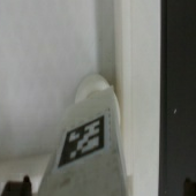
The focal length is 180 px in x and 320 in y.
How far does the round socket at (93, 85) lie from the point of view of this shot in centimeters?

roughly 14 centimeters

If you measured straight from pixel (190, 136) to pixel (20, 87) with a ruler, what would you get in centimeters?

roughly 15 centimeters

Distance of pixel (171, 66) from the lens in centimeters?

roughly 16 centimeters

